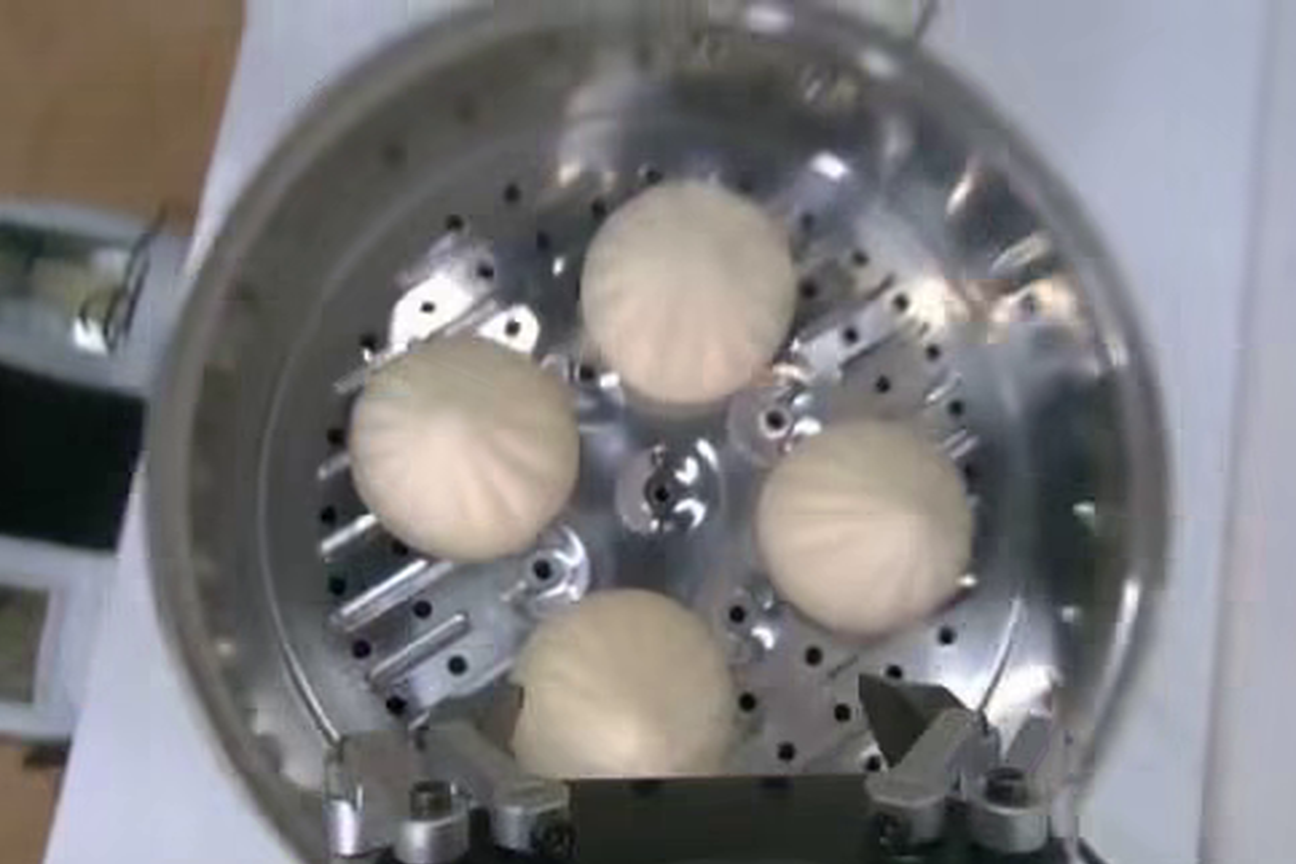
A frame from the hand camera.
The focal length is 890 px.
<question>What's the depth of the baozi @ (690, 288) in this frame?
A: 287mm
B: 494mm</question>
<answer>A</answer>
<question>The baozi @ (690, 288) width?
A: 73mm
B: 145mm
C: 37mm
D: 288mm</question>
<answer>A</answer>
<question>camera to the steamer @ (210, 481) distance pls
A: 465mm
B: 152mm
C: 266mm</question>
<answer>C</answer>
<question>Measure the baozi @ (690, 288) to the steamer @ (210, 481), straight line.
A: 351mm
B: 160mm
C: 73mm</question>
<answer>B</answer>
